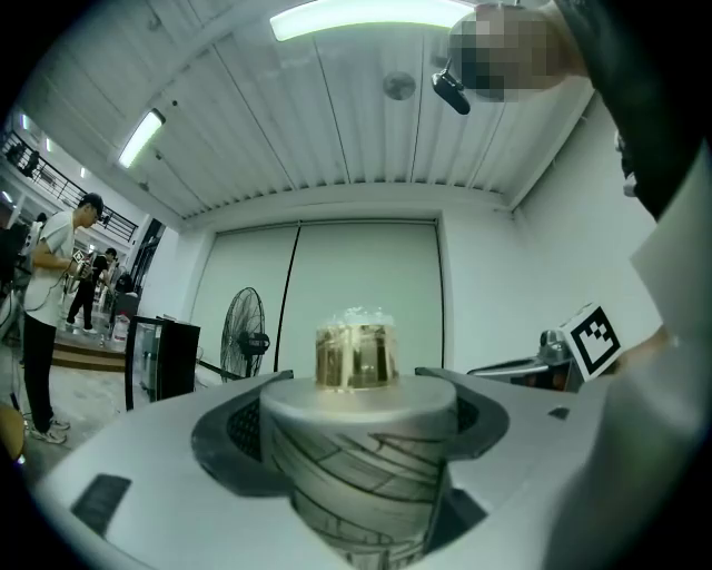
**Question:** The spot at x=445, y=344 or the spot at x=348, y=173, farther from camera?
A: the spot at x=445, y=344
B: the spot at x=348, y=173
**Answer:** B: the spot at x=348, y=173

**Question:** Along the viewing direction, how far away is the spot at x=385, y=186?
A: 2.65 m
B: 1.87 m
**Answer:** B: 1.87 m

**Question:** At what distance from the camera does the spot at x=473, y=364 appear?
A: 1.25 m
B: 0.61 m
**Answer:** A: 1.25 m

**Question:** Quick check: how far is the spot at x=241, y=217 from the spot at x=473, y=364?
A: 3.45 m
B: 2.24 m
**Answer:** A: 3.45 m

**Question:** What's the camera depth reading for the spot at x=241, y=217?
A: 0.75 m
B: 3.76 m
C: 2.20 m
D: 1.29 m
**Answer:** C: 2.20 m

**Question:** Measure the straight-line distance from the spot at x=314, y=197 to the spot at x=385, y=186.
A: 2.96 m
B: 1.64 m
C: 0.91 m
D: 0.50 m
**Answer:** C: 0.91 m

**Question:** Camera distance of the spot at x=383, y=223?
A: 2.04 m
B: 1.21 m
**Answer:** A: 2.04 m

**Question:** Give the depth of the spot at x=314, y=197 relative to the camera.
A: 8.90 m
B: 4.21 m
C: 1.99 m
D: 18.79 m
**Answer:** C: 1.99 m

